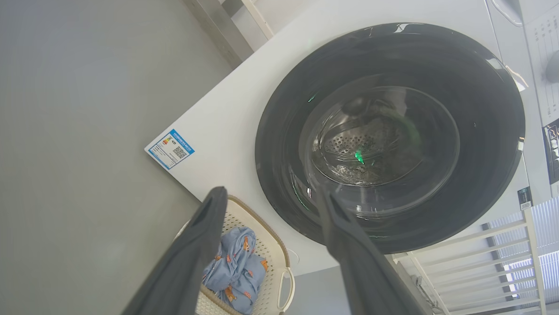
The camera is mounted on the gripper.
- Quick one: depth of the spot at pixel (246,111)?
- Estimated at 450mm.
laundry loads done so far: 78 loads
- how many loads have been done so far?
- 78 loads
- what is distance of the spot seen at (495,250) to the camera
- Roughly 1648mm from the viewpoint.
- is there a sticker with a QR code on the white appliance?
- Yes, there is.
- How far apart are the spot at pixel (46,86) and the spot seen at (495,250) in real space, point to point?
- I get 2489mm.
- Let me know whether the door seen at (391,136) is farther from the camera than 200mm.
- Yes
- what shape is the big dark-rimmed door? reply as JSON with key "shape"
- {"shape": "round"}
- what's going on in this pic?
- A gripper is positioned in front of a white front-loading washing machine with a round dark door, next to a cream basket holding blue patterned fabric.
